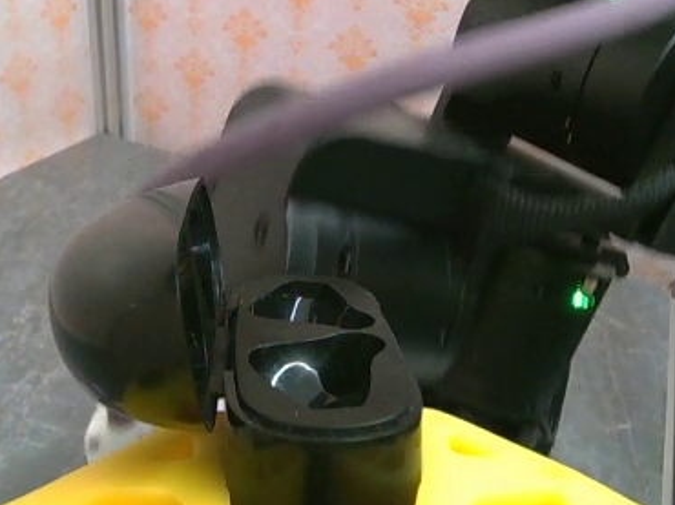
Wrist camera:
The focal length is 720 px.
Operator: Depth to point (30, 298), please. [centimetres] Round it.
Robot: 60 centimetres.
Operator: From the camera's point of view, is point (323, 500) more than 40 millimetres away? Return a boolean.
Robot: True
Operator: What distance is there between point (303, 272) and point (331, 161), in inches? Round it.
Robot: 1 inch.
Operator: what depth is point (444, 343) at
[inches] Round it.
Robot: 7 inches.
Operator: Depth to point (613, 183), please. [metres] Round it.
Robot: 0.18 metres.
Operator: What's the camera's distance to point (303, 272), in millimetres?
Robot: 144 millimetres.
